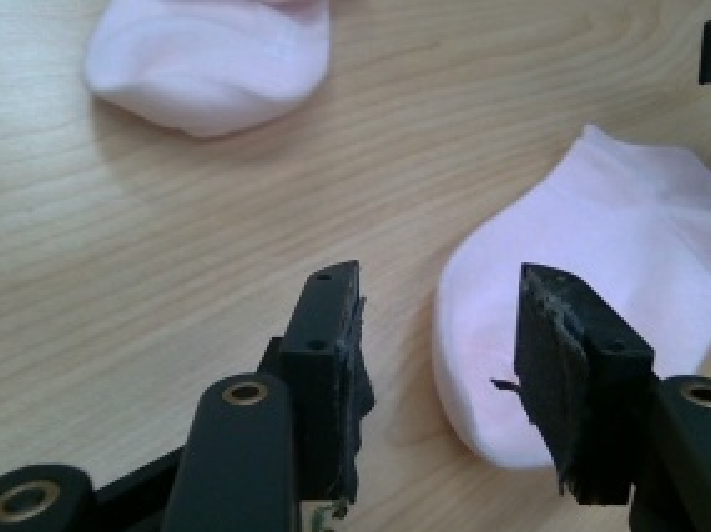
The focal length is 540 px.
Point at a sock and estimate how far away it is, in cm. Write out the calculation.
Pixel: (178, 63)
Edge pixels: (86, 68), (325, 68)
Size in the image = 325 − 86 = 239 px
Actual size ≈ 7.8 cm
Distance = focal length × actual size ÷ size in the image = 540 × 7.8 ÷ 239 = 17.6 cm
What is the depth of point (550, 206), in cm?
19.2
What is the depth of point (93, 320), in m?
0.121
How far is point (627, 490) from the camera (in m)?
0.078
